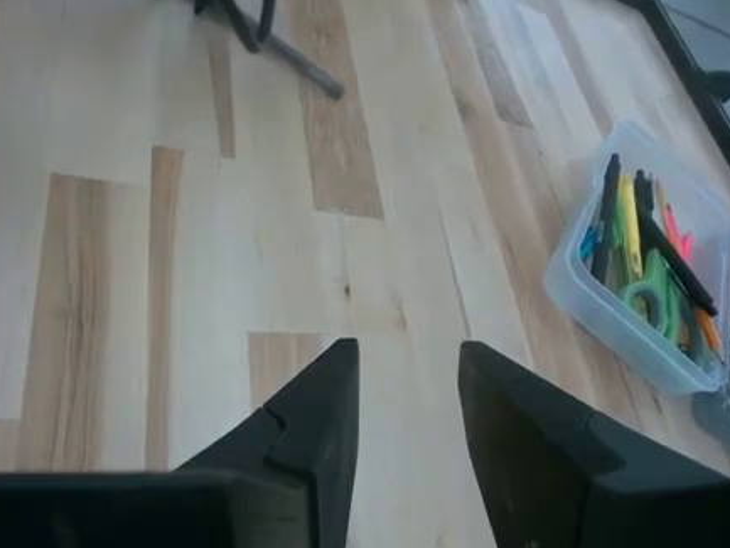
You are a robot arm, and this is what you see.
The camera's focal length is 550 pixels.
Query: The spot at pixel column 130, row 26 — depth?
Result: 30.6 cm
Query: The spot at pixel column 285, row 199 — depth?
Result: 30.1 cm
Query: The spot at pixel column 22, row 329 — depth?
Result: 21.0 cm
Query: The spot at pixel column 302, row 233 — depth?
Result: 29.6 cm
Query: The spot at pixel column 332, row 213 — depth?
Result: 31.2 cm
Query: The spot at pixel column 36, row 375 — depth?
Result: 20.5 cm
